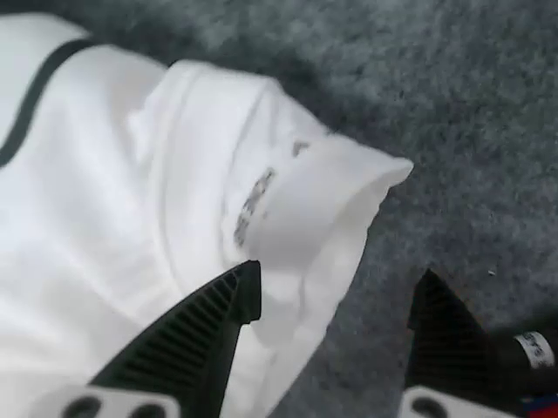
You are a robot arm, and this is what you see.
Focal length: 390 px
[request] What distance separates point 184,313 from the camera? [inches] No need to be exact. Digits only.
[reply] 4
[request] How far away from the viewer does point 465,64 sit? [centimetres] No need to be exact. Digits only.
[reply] 14
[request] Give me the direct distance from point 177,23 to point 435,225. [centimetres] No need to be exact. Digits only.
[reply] 12
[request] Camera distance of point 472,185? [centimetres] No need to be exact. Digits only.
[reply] 15
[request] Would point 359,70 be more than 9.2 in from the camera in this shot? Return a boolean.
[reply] false
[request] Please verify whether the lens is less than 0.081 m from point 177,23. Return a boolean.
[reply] false
